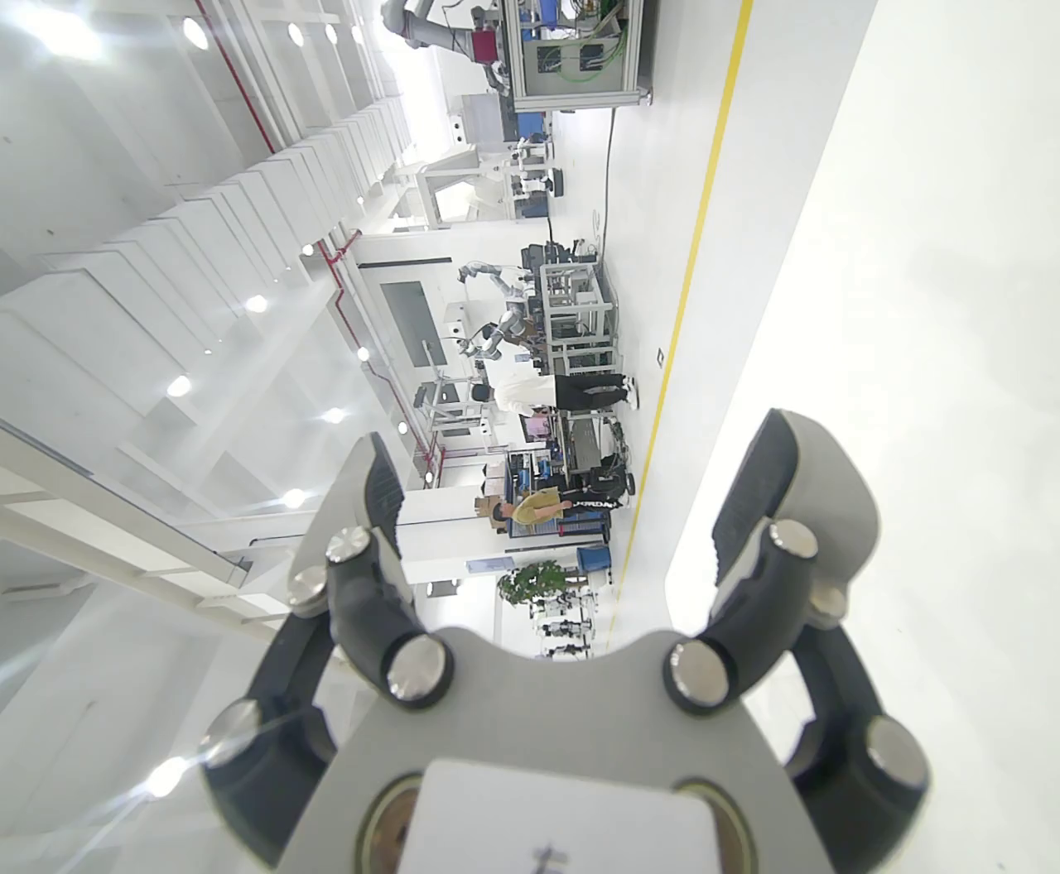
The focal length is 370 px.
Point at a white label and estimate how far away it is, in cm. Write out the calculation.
Pixel: (480, 818)
Edge pixels: (413, 816), (712, 816)
Size in pixels = 712 - 413 = 299 px
True size ~ 3.5 cm
Depth = focal length * true size / size in pixels = 370 * 3.5 / 299 = 4.3 cm
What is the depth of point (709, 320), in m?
1.967
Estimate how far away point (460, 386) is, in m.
7.177
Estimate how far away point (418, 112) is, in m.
6.403
